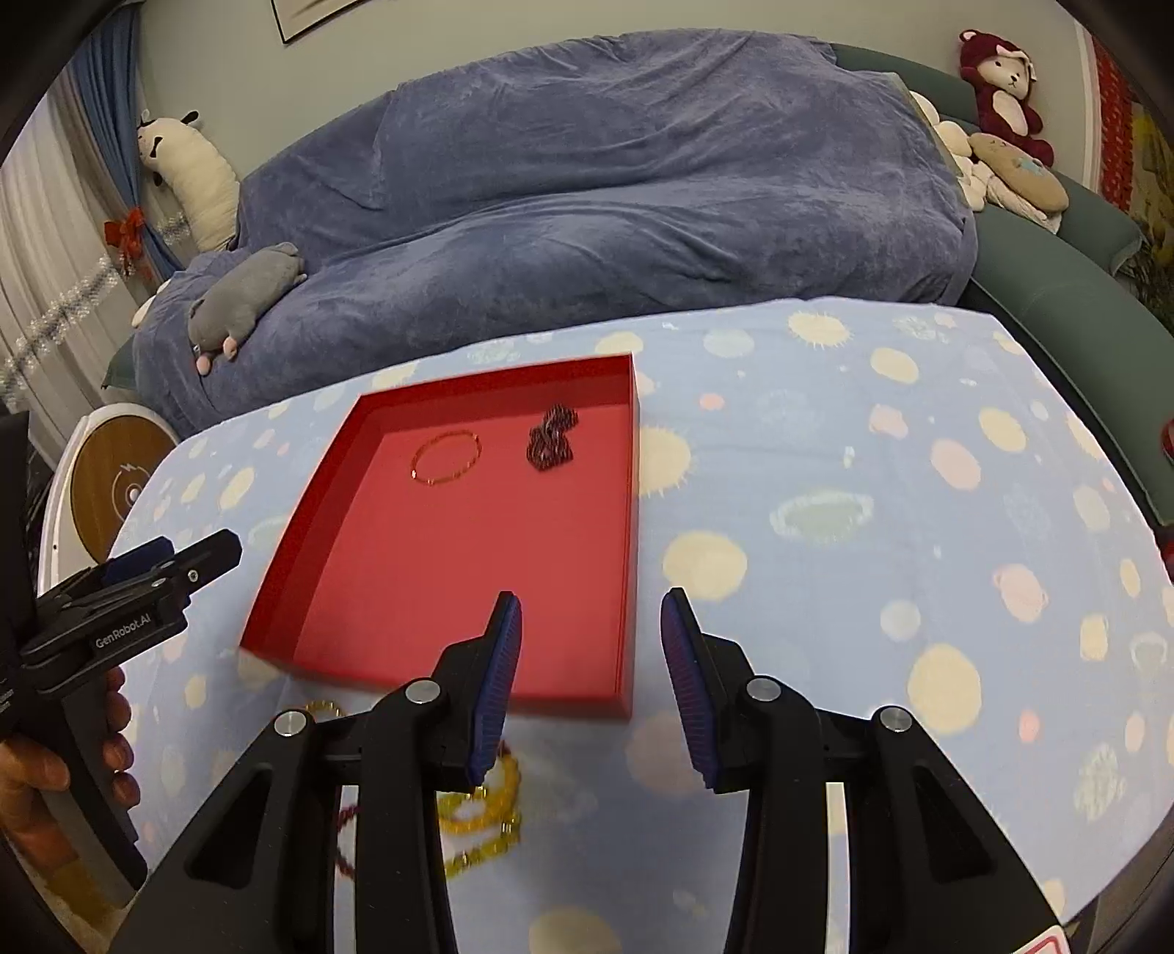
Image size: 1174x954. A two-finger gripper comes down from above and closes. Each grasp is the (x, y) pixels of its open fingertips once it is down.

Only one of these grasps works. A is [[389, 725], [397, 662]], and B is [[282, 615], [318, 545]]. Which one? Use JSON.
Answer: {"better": "A", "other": "too_narrow"}

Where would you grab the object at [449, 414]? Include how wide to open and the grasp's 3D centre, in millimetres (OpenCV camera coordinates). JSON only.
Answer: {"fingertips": [[322, 715], [347, 652]], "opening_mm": 44, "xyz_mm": [-151, 112, 223]}

